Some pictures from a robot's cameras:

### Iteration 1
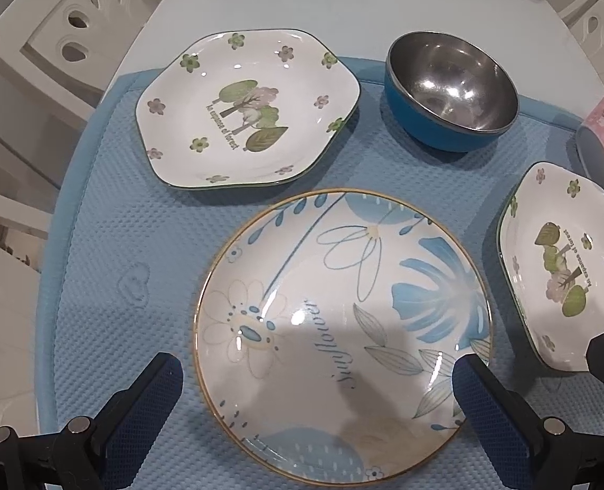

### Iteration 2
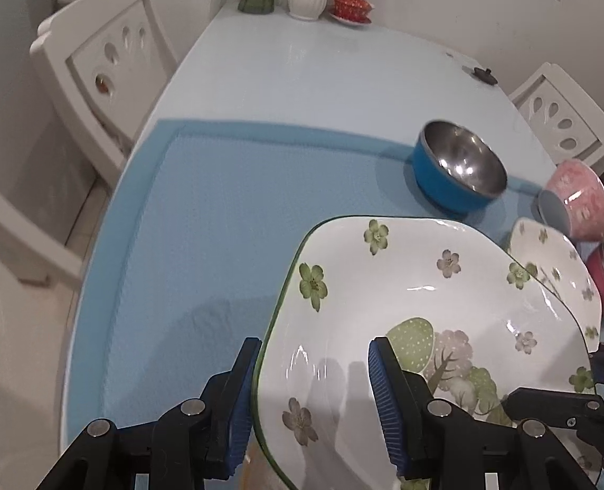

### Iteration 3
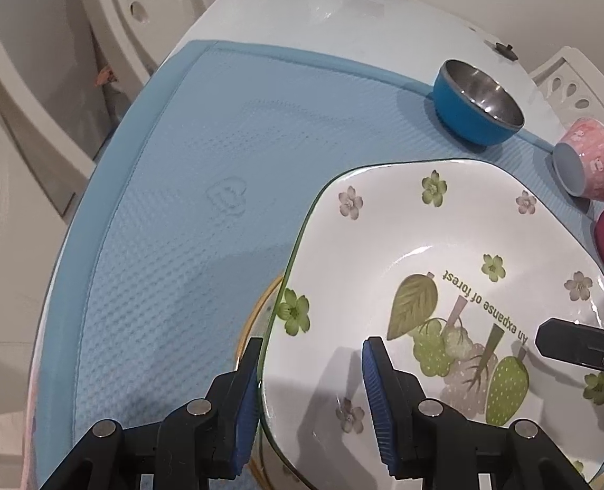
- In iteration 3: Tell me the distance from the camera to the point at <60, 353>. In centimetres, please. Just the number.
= 15.2
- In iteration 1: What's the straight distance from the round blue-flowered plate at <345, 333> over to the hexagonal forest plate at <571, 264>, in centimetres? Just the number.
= 22.6
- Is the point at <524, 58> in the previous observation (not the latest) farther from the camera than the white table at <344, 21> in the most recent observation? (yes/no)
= yes
